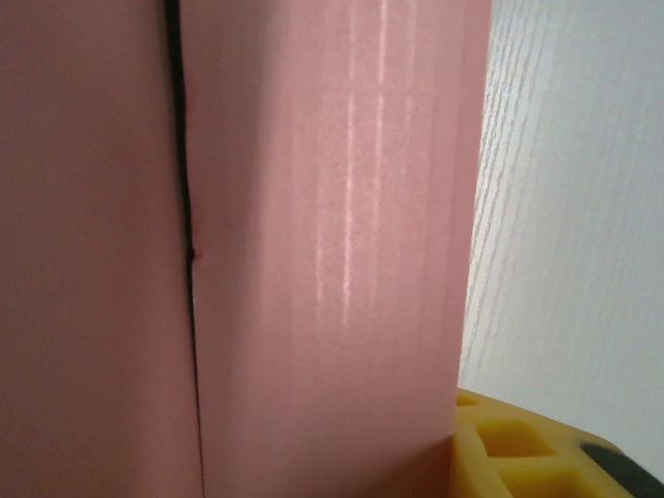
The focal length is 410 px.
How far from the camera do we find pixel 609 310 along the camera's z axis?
6.78 inches

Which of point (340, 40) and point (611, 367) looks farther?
point (611, 367)

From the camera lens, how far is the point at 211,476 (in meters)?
0.058

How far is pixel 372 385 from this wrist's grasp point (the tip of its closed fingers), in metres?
0.037

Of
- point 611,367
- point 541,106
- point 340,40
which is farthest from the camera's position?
point 611,367

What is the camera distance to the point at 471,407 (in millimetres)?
71

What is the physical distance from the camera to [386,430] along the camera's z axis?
2.39 inches

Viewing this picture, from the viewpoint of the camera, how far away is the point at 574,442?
0.201 ft

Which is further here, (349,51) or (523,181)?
(523,181)

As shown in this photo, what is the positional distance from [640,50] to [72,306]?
20.4cm

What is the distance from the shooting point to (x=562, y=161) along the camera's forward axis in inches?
6.26

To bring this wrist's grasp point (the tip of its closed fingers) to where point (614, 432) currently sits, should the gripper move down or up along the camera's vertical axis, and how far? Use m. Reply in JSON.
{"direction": "down", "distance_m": 0.048}

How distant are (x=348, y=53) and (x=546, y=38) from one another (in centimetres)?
13.8

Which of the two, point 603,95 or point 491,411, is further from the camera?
point 603,95

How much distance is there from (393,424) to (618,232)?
0.515 feet

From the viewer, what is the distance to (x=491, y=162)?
0.514 feet

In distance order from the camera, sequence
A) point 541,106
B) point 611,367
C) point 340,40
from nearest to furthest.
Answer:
point 340,40, point 541,106, point 611,367

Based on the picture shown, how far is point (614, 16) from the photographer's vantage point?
15.3cm

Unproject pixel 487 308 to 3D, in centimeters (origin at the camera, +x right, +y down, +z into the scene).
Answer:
(6.5, 2.4, 16.5)

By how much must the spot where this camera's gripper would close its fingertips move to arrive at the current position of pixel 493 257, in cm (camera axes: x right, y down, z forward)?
(6.4, -3.1, 6.9)

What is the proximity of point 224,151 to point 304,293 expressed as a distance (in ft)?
0.071

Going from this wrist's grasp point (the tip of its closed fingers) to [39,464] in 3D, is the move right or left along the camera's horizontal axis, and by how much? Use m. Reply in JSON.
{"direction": "left", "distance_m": 0.038}

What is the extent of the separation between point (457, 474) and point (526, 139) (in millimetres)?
137

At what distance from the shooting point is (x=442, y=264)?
0.060 m

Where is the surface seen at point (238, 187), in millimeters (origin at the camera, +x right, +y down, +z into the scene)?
(-12, -8, 53)

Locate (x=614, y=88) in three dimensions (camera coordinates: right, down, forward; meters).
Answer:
(0.112, -0.063, 0.157)

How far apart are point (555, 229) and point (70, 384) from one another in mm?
169
